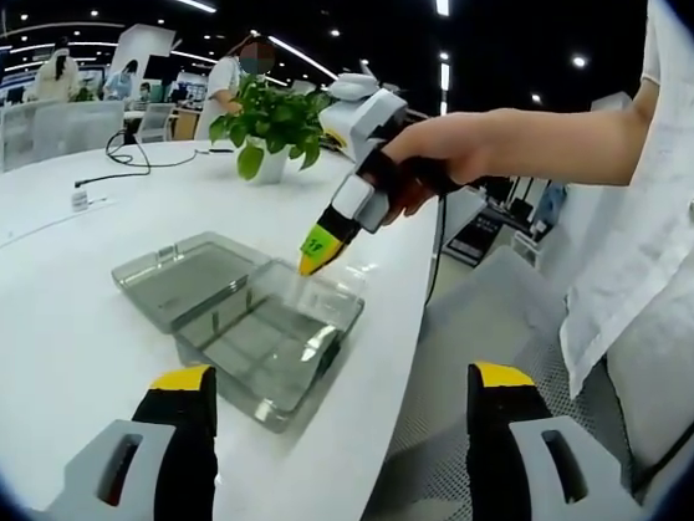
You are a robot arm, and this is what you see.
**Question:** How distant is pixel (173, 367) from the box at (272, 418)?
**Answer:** 106 mm

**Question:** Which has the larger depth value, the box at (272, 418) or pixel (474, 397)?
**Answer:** the box at (272, 418)

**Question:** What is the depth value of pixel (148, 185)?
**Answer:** 465 mm

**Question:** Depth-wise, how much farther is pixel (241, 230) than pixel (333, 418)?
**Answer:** 234 mm

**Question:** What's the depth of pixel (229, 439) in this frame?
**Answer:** 147 mm

